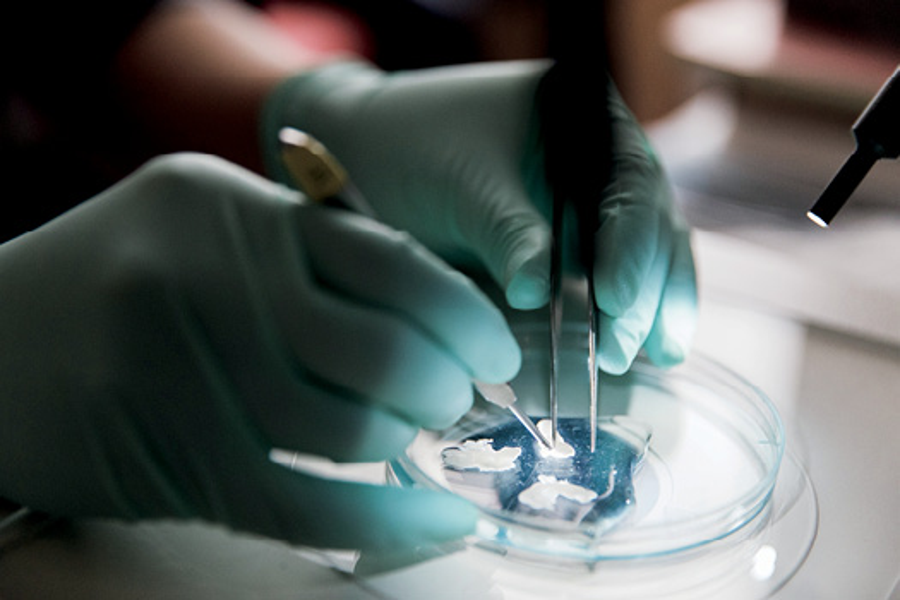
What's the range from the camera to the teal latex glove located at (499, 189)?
37.9cm
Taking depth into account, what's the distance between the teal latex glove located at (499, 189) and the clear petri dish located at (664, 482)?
10.0cm
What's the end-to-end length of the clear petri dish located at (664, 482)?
9.4cm
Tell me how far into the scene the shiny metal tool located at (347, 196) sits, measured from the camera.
30.6cm
